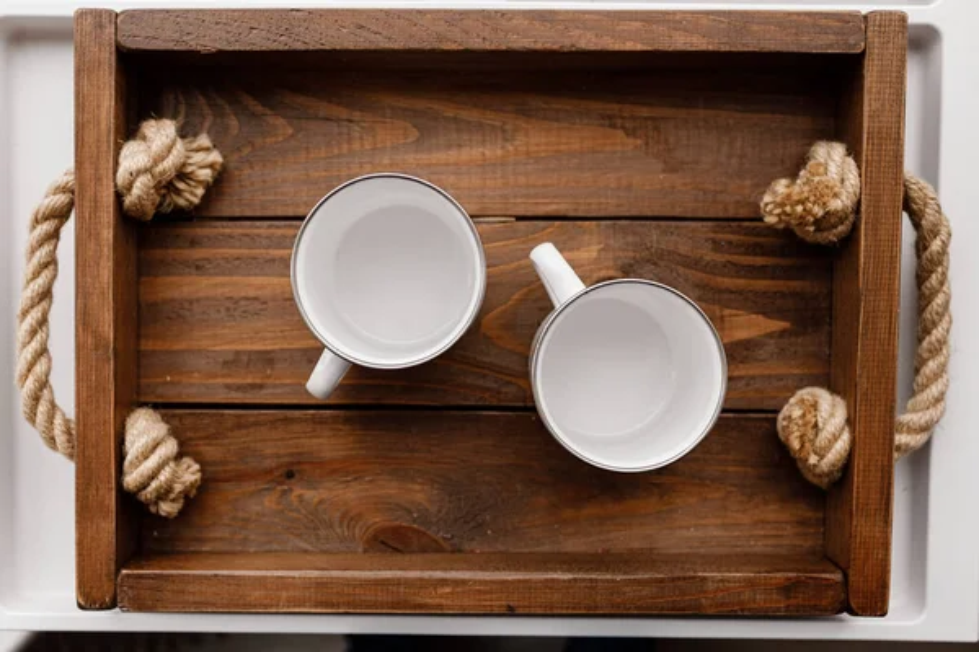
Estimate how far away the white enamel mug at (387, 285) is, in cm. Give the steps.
Edges: (387, 172), (387, 370)
Physical size ≈ 13.9 cm
Apparent size = 370 - 172 = 198 px
Focal length ≈ 840 px
Depth = focal length × physical size / apparent size = 840 × 13.9 / 198 = 59.0 cm
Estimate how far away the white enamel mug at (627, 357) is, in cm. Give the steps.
Edges: (535, 247), (691, 450)
Physical size ≈ 17.9 cm
Apparent size = √((691 - 535)² + (450 - 247)²) = 256 px
Depth = focal length × physical size / apparent size = 840 × 17.9 / 256 = 58.7 cm
